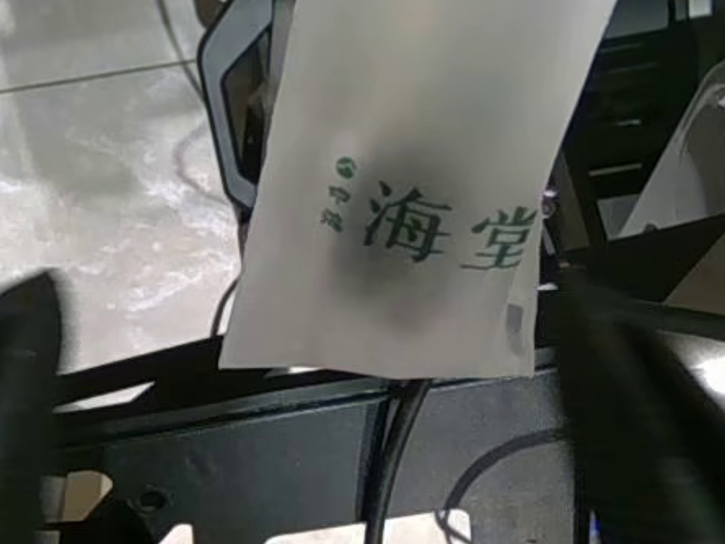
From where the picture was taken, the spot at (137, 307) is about 1200 mm away.
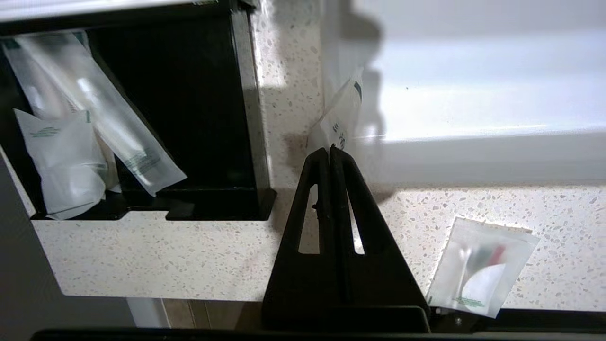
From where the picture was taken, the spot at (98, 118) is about 239 mm away.
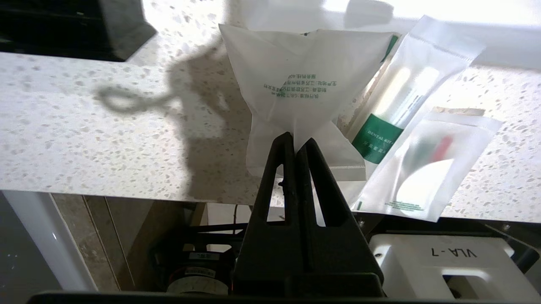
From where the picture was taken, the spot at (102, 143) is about 191 mm away.
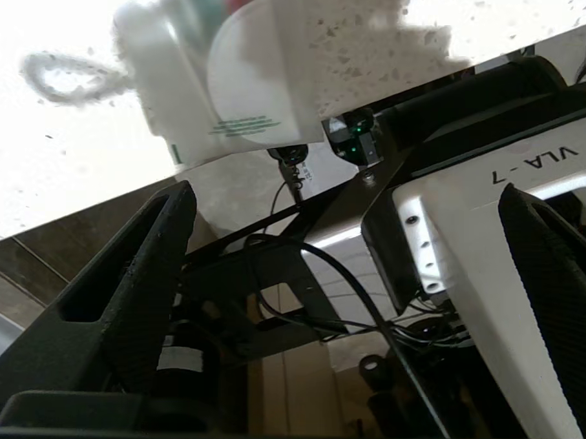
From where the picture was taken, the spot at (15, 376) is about 73 mm away.
